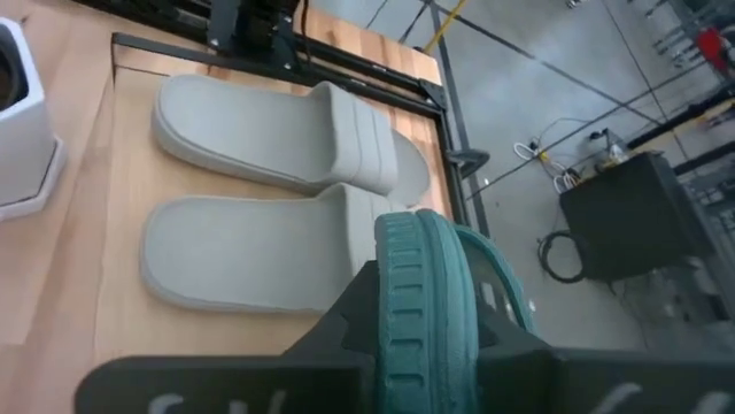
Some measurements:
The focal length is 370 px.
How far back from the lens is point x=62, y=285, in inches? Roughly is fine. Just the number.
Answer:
14
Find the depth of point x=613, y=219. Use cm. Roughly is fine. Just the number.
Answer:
217
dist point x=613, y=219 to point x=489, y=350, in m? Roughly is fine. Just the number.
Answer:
2.56
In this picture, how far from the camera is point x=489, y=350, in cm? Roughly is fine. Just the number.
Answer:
6
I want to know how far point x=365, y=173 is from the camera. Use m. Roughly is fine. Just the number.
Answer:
0.32
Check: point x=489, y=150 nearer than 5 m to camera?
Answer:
Yes
